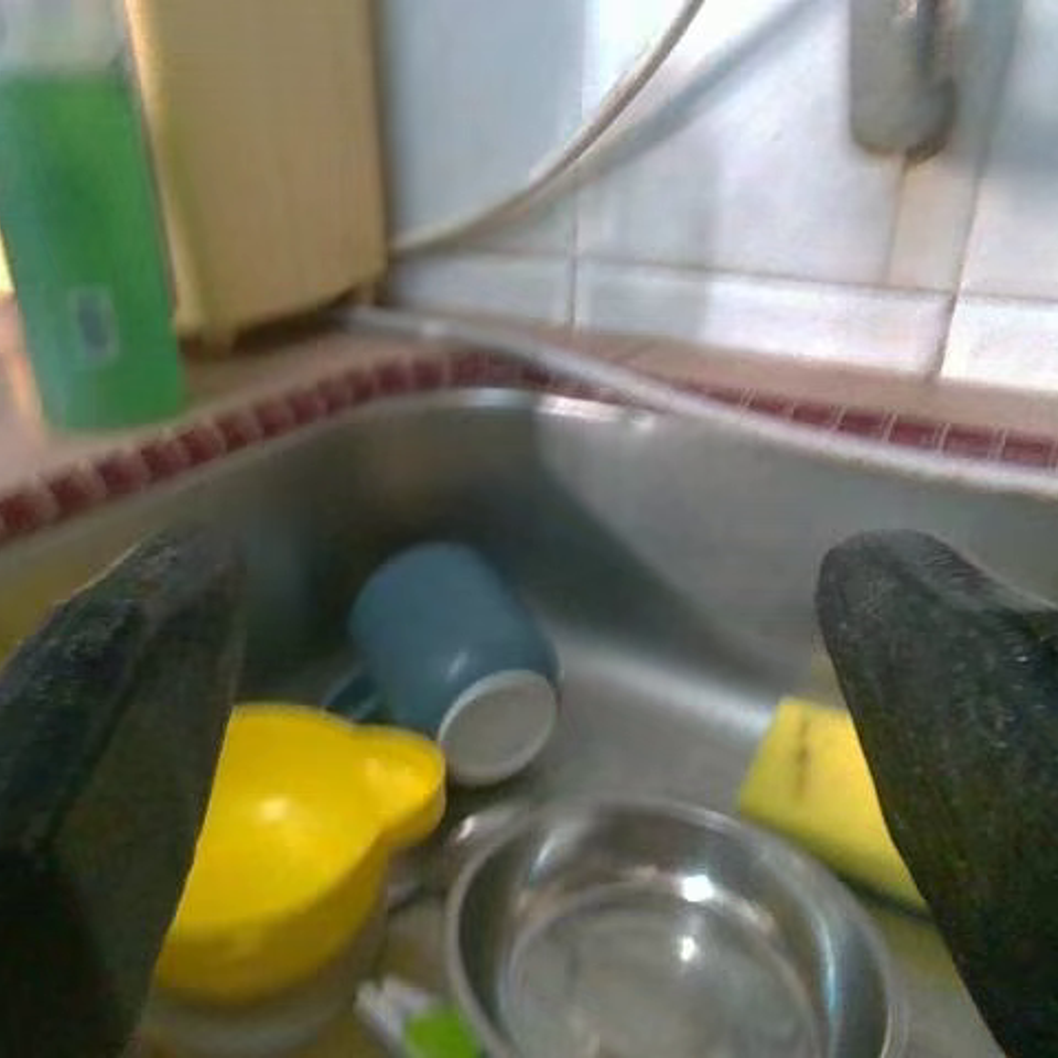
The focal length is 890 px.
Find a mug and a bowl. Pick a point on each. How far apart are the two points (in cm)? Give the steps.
Mug: pixel (448, 651), depth ≈ 38.2 cm
Bowl: pixel (668, 948), depth ≈ 32.6 cm
Gap across the image ≈ 13.1 cm
Depth gap = 38.2 - 32.6 = 5.6 cm
Total distance = √(gap across the image² + depth gap²) = √(13.1² + 5.6²) = 14.2 cm
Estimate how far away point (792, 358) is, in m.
0.438
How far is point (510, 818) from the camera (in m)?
0.385
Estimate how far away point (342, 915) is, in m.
0.288
